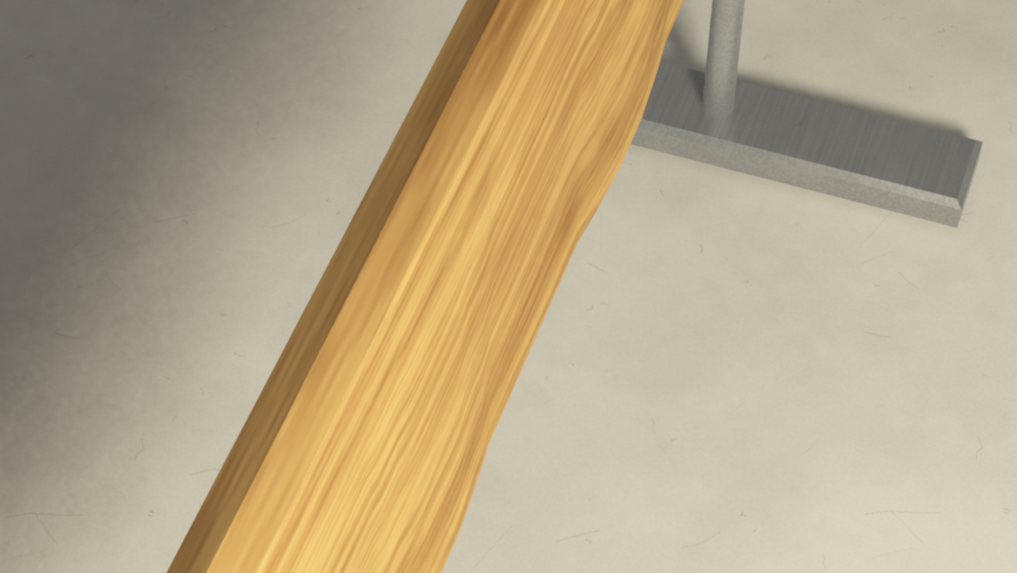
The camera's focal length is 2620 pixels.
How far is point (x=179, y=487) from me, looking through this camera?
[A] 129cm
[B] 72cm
B
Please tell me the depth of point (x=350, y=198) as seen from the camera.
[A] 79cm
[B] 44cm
A
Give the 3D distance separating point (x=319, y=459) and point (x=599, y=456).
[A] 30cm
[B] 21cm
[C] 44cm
A
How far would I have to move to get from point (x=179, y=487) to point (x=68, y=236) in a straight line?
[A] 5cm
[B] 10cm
B
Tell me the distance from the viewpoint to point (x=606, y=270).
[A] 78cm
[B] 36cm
A
